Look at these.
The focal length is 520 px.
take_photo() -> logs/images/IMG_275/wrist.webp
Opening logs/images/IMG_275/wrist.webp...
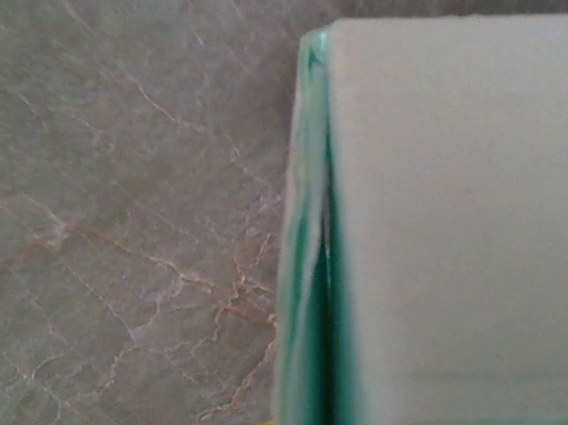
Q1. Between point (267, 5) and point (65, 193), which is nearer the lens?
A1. Out of point (65, 193) and point (267, 5), closest to the camera is point (267, 5).

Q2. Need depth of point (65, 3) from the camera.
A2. Relative to the camera, point (65, 3) sits at a depth of 12 cm.

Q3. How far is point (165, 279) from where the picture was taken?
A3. Seen from the camera, point (165, 279) lies at a depth of 15 cm.

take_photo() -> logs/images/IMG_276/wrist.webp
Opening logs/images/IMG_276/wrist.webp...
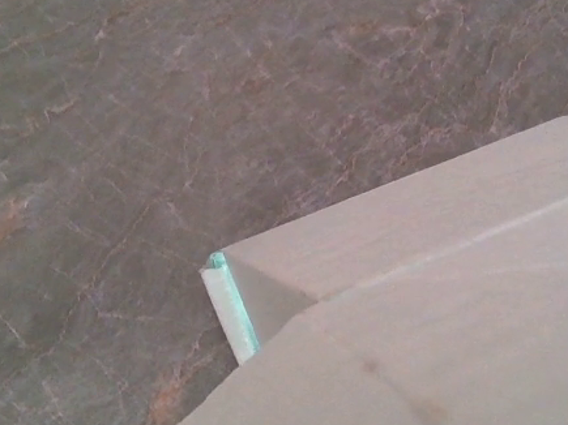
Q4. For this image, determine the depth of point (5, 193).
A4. From the viewpoint of this photo, point (5, 193) is 23 cm away.

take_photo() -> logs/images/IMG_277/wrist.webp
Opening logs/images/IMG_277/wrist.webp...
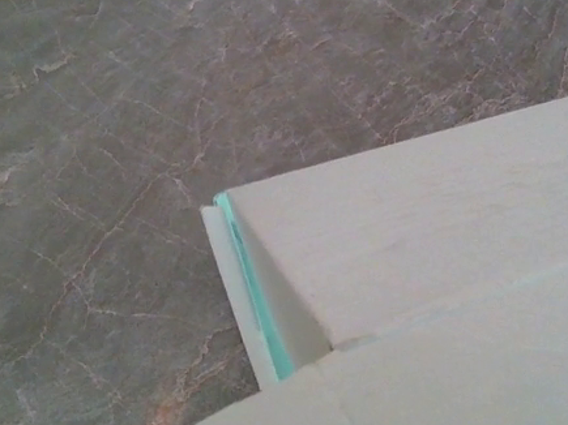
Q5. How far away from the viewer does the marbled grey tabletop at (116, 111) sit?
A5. The camera is separated from the marbled grey tabletop at (116, 111) by 21 cm.

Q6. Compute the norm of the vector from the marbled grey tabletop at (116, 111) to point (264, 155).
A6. Measured in 3D, the distance from the marbled grey tabletop at (116, 111) to point (264, 155) is 6 cm.

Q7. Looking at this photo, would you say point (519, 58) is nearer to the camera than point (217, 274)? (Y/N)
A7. N

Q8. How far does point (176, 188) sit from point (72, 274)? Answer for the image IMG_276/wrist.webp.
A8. Measured in 3D, the distance from point (72, 274) to point (176, 188) is 6 cm.

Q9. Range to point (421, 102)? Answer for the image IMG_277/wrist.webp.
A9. The depth of point (421, 102) is 22 cm.

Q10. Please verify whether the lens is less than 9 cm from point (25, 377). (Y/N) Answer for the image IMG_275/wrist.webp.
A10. N

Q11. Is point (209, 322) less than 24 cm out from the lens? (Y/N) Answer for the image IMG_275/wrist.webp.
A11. Y

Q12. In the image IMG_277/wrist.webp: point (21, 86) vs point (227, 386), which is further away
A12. Checking point (21, 86) against point (227, 386), the farther from the camera turns out to be point (21, 86).

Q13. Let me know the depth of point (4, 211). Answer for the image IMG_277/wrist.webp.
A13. Along the camera's viewing axis, point (4, 211) is 19 cm out.

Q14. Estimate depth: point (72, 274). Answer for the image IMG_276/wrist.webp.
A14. From the lens, point (72, 274) is about 22 cm away.

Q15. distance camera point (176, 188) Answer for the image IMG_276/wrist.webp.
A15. From the lens, point (176, 188) is about 24 cm away.

